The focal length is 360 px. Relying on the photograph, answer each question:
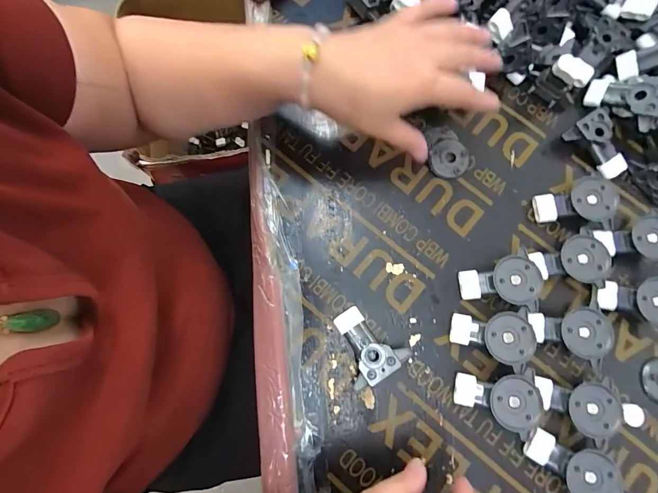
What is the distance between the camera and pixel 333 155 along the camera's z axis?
37.3cm

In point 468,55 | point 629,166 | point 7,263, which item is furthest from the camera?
point 629,166

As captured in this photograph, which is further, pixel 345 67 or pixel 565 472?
pixel 565 472

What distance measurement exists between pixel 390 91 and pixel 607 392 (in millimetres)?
308

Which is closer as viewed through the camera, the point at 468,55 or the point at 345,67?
the point at 345,67

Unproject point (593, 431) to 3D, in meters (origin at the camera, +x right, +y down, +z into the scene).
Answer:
(0.220, 0.154, 0.298)

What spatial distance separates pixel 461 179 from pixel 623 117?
17.9 cm

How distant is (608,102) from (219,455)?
1.939ft

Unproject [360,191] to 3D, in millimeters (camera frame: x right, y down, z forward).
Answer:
(33, -56, 367)

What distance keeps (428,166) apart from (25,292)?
336mm

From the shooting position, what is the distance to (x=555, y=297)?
36.1 centimetres

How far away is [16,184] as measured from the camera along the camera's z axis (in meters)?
0.197

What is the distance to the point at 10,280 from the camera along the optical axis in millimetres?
185

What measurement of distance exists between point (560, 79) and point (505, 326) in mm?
243

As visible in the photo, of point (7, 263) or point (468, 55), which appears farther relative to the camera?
point (468, 55)

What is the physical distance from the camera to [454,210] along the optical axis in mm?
364

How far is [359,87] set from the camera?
0.268 meters

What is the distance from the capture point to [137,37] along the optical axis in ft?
1.050

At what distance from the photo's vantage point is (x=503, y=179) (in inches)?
14.62

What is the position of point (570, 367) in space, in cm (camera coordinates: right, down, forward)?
(22.5, 11.3, 33.5)

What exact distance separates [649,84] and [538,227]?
6.57 inches

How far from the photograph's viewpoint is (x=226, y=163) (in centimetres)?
57.3

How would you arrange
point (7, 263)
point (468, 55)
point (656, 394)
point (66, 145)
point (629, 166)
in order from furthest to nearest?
point (629, 166), point (656, 394), point (468, 55), point (66, 145), point (7, 263)
